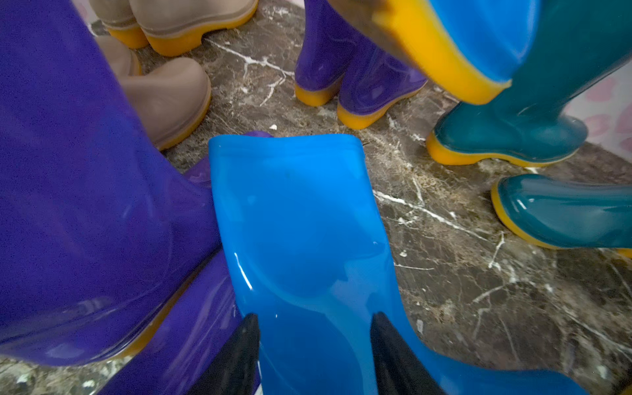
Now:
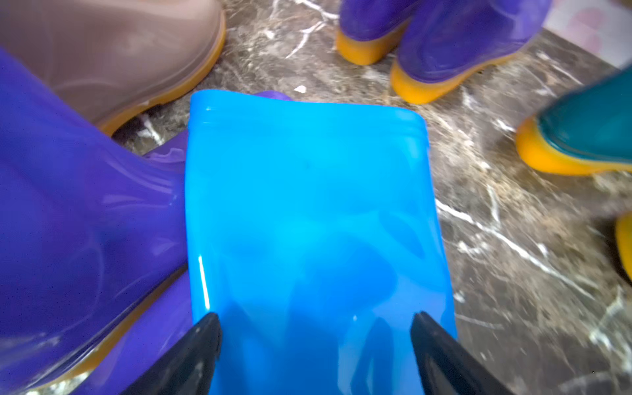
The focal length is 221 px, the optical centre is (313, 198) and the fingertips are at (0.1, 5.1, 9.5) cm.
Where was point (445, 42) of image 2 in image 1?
[368, 87]
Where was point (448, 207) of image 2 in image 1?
[388, 196]
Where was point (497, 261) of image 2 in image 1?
[425, 227]
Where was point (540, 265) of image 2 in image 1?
[453, 225]
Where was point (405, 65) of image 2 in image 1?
[345, 104]
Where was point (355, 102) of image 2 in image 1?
[315, 132]
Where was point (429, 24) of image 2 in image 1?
[355, 77]
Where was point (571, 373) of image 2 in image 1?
[480, 290]
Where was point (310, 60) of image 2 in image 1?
[277, 105]
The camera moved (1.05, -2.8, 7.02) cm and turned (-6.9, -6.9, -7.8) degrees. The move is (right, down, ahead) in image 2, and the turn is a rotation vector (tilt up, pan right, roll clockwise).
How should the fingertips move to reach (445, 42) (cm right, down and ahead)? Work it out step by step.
Same point in image 1: (368, 87)
Lens distortion: small, but non-square pixels can throw off triangulation
Depth ≈ 17.9 cm
Right of the camera ≈ 10.8 cm
Down from the camera ≈ -11.8 cm
From the fingertips = (right, down, depth) - fingertips = (10.8, -11.8, 17.9) - (0.1, 5.1, 9.5) = (10.7, -16.9, 8.4) cm
Between the fingers? no
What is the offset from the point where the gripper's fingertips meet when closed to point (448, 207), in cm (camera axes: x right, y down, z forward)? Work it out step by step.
Same point in image 1: (388, 196)
Lens distortion: small
Corrected for the turn = (388, 196) rotated by (6.9, 6.9, 7.8) degrees = (421, 181)
Disparity in x = 421 - 448 = -27 px
Pixels from centre = 421 - 313 = 108 px
Depth = (focal length × move right - pixels from centre × move ahead) / disparity = (221 × 1.05 - 108 × 7.02) / (-27) = (232.05 - 758.16) / (-27) = -526.11 / (-27) = 19.5 cm
Right of the camera = (x - centre x) × depth / focal length = (448 - 313) × 19.5 / 221 = 11.9 cm
Down from the camera = (y - centre y) × depth / focal length = (207 - 198) × 19.5 / 221 = 0.8 cm
From the fingertips = (right, down, depth) - fingertips = (11.9, 0.8, 19.5) - (0.1, 5.1, 9.5) = (11.8, -4.3, 10.0) cm
Between the fingers? no
